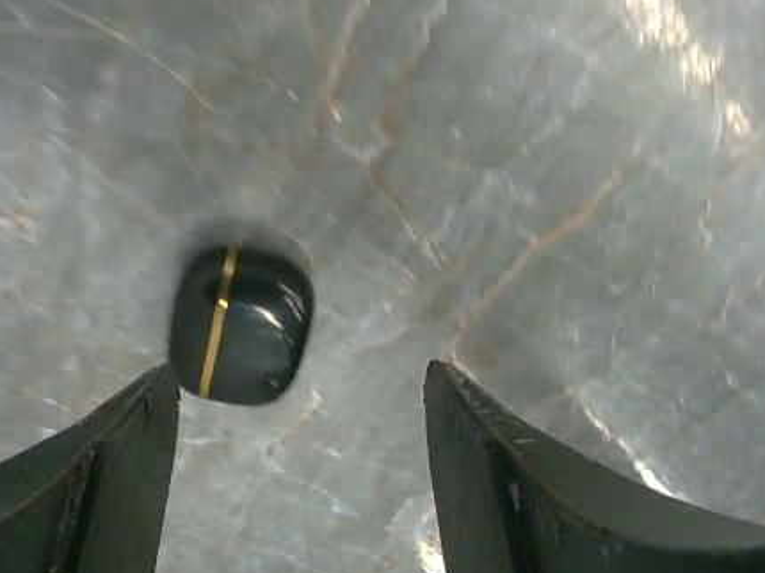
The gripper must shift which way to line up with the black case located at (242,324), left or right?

Left.

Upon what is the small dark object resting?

A grey veined surface

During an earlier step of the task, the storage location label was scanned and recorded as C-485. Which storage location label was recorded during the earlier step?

C-485

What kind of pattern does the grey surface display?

Marble-like veining

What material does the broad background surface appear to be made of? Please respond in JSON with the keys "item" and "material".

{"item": "background surface", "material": "marble or marble-like stone"}

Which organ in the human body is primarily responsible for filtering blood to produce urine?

The kidney

